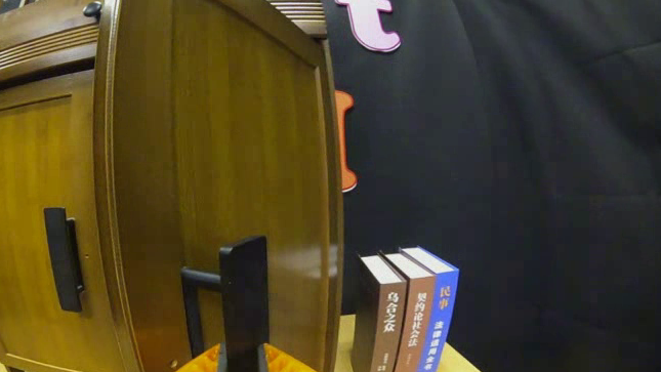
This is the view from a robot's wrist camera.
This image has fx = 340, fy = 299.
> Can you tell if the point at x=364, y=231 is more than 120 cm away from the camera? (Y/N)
N.
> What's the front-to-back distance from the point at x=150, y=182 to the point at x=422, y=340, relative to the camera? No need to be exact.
14 cm.
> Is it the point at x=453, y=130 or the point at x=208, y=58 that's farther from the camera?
The point at x=453, y=130.
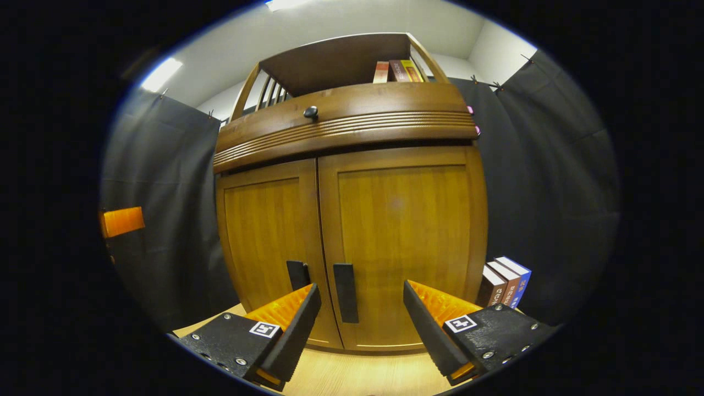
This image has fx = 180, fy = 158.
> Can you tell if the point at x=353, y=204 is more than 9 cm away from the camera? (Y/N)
Y.
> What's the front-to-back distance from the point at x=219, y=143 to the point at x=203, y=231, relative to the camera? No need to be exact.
32 cm.
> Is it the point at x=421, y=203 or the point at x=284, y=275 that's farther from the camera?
The point at x=284, y=275.
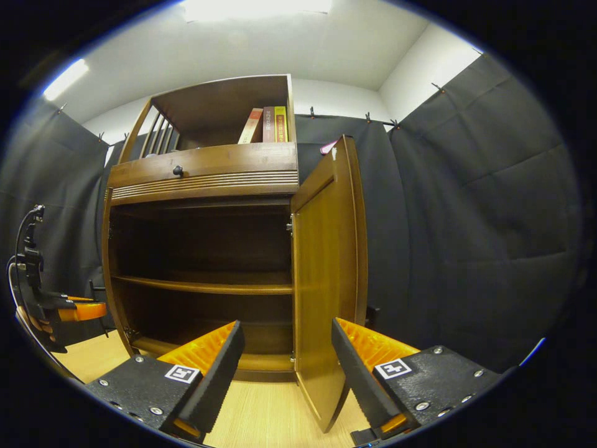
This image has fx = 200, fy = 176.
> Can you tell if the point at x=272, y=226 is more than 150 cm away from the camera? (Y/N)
N.
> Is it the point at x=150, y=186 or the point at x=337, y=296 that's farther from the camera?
The point at x=150, y=186.
